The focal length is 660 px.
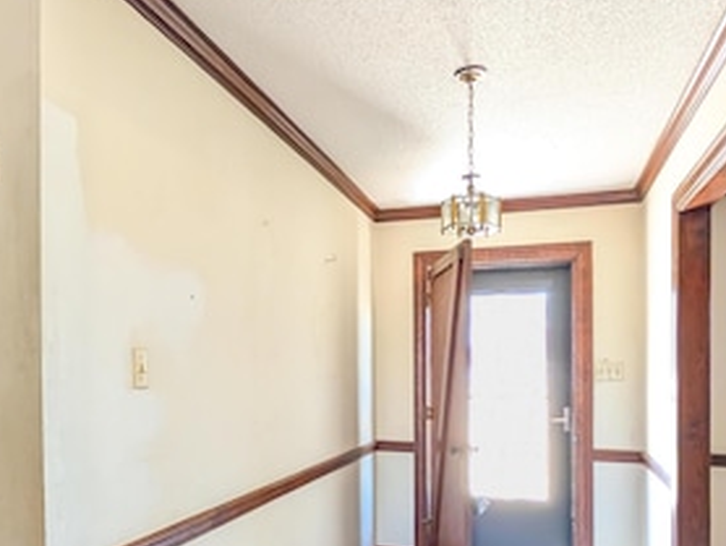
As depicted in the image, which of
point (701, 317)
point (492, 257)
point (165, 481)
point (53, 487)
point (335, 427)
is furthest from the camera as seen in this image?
point (492, 257)

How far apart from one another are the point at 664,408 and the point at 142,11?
8.99ft

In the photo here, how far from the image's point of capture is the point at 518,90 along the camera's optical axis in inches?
106

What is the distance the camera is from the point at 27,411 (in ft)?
4.66

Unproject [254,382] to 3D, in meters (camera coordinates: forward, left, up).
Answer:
(2.55, 0.44, -0.45)

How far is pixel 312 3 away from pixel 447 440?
2.44m

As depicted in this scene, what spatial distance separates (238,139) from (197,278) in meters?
0.65

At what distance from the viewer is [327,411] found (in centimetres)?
341

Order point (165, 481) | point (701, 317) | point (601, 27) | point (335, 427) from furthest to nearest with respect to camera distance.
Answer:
1. point (335, 427)
2. point (701, 317)
3. point (601, 27)
4. point (165, 481)

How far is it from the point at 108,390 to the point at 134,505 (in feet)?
1.10

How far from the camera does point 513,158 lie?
11.5ft

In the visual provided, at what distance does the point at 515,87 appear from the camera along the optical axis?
2682 mm

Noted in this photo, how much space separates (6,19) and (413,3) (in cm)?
111

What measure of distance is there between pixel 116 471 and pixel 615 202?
3376 millimetres

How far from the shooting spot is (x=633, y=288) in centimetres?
399

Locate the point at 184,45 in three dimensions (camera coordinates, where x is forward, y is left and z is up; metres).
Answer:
(2.17, 0.57, 0.68)

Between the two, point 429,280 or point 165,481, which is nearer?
point 165,481

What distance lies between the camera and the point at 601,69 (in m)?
2.56

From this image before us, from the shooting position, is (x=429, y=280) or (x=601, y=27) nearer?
(x=601, y=27)

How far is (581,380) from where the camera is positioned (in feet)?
13.1

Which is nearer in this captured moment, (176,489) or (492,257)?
(176,489)

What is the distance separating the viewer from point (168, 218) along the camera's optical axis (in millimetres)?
2016

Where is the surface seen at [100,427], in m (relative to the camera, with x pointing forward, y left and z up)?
(1.59, 0.67, -0.40)
